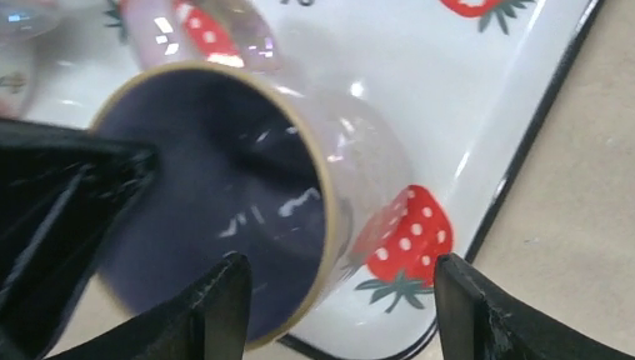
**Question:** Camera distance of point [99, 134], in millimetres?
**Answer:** About 168 millimetres.

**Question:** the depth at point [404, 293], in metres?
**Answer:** About 0.270 metres.

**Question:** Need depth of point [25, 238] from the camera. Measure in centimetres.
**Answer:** About 13.8 centimetres.

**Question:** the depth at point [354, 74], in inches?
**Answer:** About 10.6 inches.

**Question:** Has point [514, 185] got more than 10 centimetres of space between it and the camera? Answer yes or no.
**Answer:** Yes.

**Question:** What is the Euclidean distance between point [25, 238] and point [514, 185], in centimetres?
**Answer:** About 20.7 centimetres.

